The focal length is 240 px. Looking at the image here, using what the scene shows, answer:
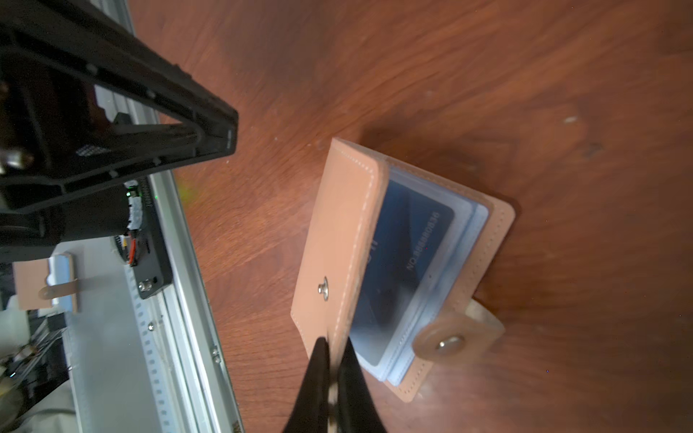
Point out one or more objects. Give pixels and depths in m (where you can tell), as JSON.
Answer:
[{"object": "tan leather-like booklet card holder", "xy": [338, 232]}, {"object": "dark blue plastic credit card", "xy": [405, 254], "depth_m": 0.106}]

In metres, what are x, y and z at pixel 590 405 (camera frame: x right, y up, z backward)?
(0.092, -0.065, -0.088)

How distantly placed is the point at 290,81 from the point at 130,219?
25.6 cm

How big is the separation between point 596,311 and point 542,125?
6.4cm

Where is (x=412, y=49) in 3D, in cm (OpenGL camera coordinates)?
(3.4, 6.9, -10.9)

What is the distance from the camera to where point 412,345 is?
0.11 m

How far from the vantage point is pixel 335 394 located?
76 mm

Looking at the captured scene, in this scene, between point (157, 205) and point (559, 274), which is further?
point (157, 205)

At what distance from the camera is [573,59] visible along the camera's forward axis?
0.08m

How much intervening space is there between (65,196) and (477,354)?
188mm

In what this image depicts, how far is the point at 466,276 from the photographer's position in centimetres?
10.0

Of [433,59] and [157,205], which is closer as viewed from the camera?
[433,59]

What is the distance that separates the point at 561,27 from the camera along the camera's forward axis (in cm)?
8.3

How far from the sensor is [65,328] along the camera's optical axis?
556mm

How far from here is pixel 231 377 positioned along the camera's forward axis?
0.21 m

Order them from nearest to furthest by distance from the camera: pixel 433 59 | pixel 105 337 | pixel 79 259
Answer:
pixel 433 59, pixel 105 337, pixel 79 259

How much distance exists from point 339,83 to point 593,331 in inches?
5.68

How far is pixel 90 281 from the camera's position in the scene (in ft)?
1.36
